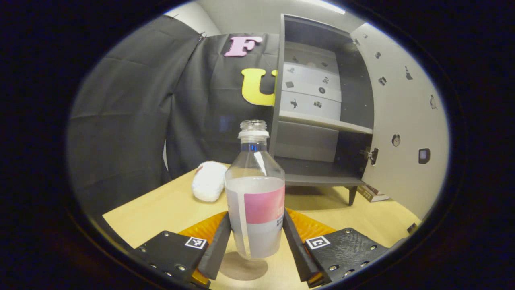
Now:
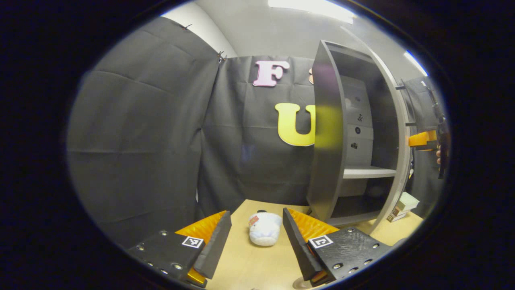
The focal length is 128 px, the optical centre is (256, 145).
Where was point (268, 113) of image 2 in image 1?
[234, 77]
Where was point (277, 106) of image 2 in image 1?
[243, 71]
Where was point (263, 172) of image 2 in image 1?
[225, 131]
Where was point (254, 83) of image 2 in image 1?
[225, 54]
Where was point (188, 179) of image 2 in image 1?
[157, 140]
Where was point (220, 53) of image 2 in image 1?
[201, 33]
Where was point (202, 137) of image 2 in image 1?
[172, 101]
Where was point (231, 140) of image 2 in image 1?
[198, 102]
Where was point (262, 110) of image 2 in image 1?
[229, 75]
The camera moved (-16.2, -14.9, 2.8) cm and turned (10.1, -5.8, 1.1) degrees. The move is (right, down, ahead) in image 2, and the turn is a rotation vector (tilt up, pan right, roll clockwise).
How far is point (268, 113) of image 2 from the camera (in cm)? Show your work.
In image 1: (234, 77)
Lens distortion: too large to triangulate
Estimated depth ≈ 84.5 cm
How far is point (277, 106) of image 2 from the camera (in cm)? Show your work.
In image 1: (243, 71)
Lens distortion: too large to triangulate
Estimated depth ≈ 83.7 cm
